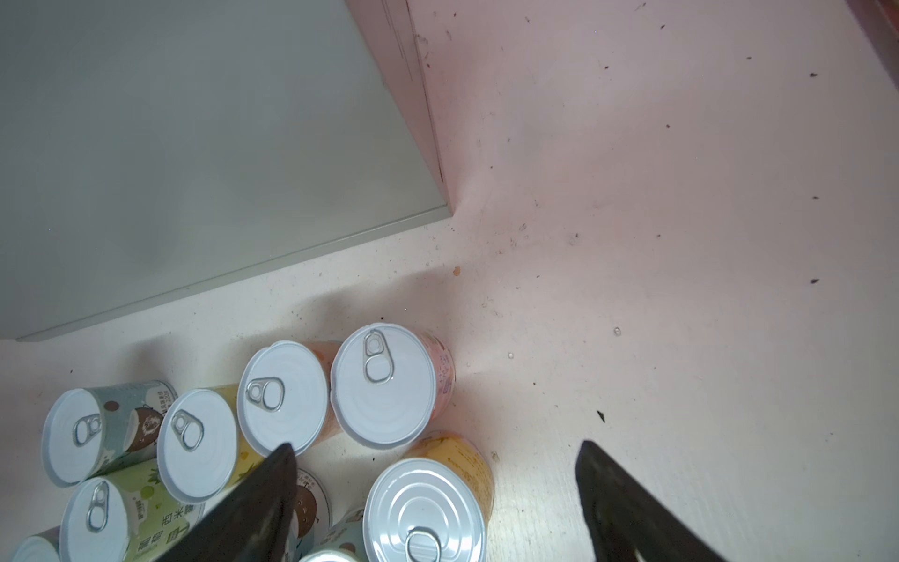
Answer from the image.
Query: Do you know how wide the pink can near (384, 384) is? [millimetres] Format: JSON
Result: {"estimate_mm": 74}
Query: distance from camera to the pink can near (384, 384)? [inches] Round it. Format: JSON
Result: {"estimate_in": 8}
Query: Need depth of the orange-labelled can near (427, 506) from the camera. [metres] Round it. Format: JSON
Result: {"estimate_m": 0.19}
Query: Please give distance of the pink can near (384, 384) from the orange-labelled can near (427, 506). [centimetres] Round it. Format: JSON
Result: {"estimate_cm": 7}
